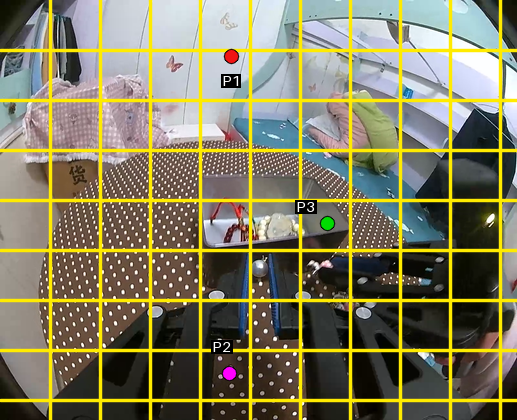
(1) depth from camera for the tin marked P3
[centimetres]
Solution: 22.5
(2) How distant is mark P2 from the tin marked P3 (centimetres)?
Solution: 19.0
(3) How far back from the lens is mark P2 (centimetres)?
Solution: 11.9
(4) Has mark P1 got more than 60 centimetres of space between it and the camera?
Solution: yes
